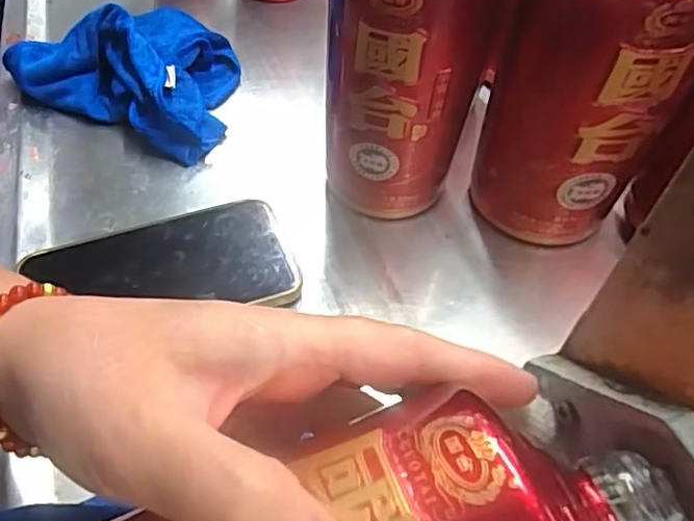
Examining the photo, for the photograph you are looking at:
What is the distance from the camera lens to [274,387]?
18.1 cm

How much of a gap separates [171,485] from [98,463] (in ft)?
0.072

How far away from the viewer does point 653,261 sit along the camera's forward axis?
183 mm

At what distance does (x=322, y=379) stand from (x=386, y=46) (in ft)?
0.555

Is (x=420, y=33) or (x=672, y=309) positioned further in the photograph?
(x=420, y=33)

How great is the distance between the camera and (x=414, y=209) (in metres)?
0.388

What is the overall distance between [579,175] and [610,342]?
14.8 cm

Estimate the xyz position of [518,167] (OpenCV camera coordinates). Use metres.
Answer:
(0.089, -0.053, 0.348)

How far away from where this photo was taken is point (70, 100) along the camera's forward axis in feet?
1.387

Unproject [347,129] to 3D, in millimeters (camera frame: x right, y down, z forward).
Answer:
(-2, -76, 342)

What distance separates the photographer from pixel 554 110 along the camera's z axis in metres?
0.317

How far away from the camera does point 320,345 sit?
183 millimetres

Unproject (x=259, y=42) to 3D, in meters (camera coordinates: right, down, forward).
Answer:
(-0.079, -0.198, 0.514)

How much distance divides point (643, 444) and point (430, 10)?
7.12 inches

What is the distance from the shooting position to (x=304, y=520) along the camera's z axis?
0.141m

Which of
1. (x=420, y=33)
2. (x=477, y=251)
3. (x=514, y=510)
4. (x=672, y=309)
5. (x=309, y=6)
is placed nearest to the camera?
(x=514, y=510)

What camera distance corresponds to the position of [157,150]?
1.321 ft

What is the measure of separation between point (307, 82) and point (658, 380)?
34.5 cm

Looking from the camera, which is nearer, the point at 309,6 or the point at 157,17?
the point at 157,17

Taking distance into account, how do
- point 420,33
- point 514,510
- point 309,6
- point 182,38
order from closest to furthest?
1. point 514,510
2. point 420,33
3. point 182,38
4. point 309,6

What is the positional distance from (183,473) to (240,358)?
0.131 ft

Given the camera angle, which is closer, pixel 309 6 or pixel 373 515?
pixel 373 515

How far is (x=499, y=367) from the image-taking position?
207 millimetres
